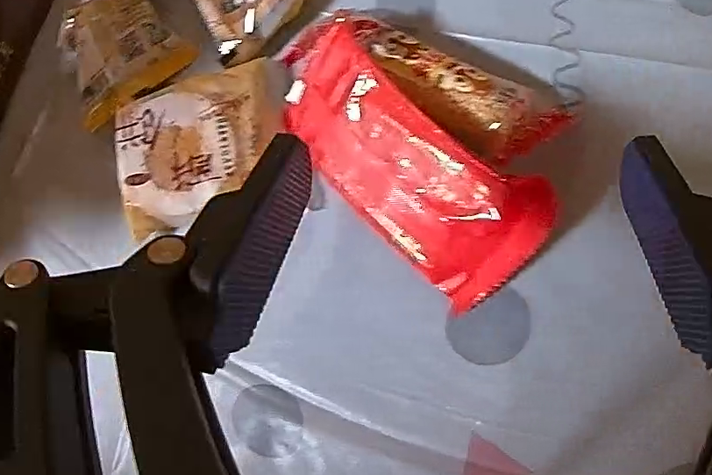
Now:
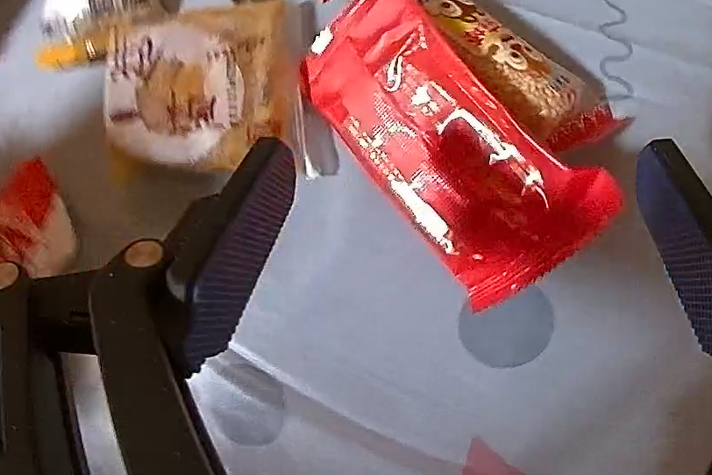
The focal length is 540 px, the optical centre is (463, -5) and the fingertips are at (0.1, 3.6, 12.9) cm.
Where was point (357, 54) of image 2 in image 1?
[323, 101]
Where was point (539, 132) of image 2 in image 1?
[485, 147]
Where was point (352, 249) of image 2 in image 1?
[341, 271]
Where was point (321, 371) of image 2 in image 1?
[328, 382]
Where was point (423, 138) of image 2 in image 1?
[385, 167]
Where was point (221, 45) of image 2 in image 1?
[211, 107]
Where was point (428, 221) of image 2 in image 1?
[402, 239]
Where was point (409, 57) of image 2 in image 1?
[364, 97]
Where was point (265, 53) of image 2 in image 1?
[250, 110]
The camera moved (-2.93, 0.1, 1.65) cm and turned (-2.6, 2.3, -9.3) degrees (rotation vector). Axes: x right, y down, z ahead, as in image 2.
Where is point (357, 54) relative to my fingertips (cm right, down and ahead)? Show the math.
Same point in image 1: (323, 101)
Lens distortion: small
Corrected for the turn = (323, 101) rotated by (2.6, -2.3, 9.3) degrees = (287, 51)
Disparity in x = 287 - 357 = -70 px
Pixels from centre = 287 - 463 = -176 px
Depth = (focal length * move right - pixels from centre * move ahead) / disparity = (540 * (-2.93) - (-176) * 1.65) / (-70) = (-1582.2 - (-290.4)) / (-70) = -1291.8 / (-70) = 18.5 cm
Right of the camera = (x - centre x) * depth / focal length = (357 - 463) * 18.5 / 540 = -3.6 cm
Down from the camera = (y - centre y) * depth / focal length = (54 - (-5)) * 18.5 / 540 = 2.0 cm
From the fingertips = (right, down, depth) - fingertips = (-3.6, 2.0, 18.5) - (0.1, 3.6, 12.9) = (-3.7, -1.6, 5.6) cm
Between the fingers? no
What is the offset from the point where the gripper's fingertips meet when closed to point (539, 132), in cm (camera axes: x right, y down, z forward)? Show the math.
Same point in image 1: (485, 147)
Lens distortion: small
Corrected for the turn = (485, 147) rotated by (2.6, -2.3, 9.3) degrees = (441, 121)
Disparity in x = 441 - 539 = -98 px
Pixels from centre = 441 - 463 = -22 px
Depth = (focal length * move right - pixels from centre * move ahead) / disparity = (540 * (-2.93) - (-22) * 1.65) / (-98) = (-1582.2 - (-36.3)) / (-98) = -1545.9 / (-98) = 15.8 cm
Right of the camera = (x - centre x) * depth / focal length = (539 - 463) * 15.8 / 540 = 2.2 cm
Down from the camera = (y - centre y) * depth / focal length = (132 - (-5)) * 15.8 / 540 = 4.0 cm
From the fingertips = (right, down, depth) - fingertips = (2.2, 4.0, 15.8) - (0.1, 3.6, 12.9) = (2.1, 0.4, 2.9) cm
Between the fingers? no
